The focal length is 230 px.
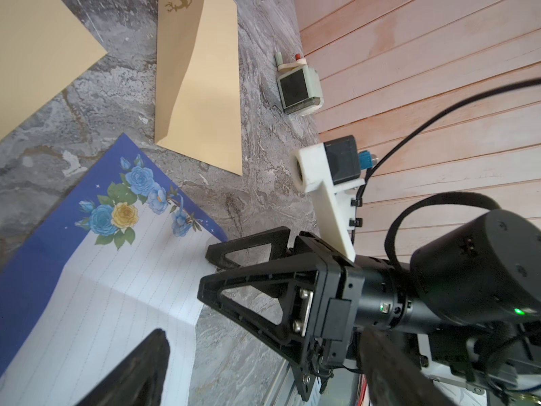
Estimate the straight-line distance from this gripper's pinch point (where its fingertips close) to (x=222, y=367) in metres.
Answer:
0.146

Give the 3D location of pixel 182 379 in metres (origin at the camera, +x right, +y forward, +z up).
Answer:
(-0.067, 0.168, -0.125)

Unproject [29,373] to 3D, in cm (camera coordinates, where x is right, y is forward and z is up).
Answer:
(-11.4, 10.3, -7.5)

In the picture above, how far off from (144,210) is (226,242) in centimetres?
7.4

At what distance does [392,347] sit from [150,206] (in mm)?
162

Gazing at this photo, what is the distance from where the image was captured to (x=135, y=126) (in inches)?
6.43

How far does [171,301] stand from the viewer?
0.169 metres

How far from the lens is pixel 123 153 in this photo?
154 mm

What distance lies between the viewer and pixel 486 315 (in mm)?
135

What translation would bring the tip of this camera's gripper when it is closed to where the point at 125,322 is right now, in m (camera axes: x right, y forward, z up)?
(-0.090, 0.046, -0.018)

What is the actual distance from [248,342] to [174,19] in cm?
28.8

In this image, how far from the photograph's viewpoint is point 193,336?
0.182 meters

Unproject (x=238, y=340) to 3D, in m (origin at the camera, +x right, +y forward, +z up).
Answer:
(-0.032, 0.227, -0.130)

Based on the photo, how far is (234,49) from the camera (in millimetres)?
284

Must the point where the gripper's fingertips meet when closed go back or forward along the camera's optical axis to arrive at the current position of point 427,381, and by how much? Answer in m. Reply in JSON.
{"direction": "back", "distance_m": 0.030}

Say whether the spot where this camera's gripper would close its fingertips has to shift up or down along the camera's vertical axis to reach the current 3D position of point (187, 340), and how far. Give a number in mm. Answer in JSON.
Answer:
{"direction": "down", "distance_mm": 49}

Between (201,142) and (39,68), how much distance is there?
0.113 meters

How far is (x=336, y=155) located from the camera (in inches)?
6.33

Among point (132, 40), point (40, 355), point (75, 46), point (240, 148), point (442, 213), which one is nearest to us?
point (40, 355)

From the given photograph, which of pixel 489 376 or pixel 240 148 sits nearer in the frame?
pixel 489 376

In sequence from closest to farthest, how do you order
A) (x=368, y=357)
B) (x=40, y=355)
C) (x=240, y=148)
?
1. (x=368, y=357)
2. (x=40, y=355)
3. (x=240, y=148)

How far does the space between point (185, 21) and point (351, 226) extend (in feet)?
0.647

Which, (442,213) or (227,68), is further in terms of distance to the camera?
(442,213)

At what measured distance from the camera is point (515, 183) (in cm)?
47.8

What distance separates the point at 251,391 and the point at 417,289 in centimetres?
19.0

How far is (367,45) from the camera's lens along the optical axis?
52.4 cm

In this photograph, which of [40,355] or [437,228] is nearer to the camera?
[40,355]
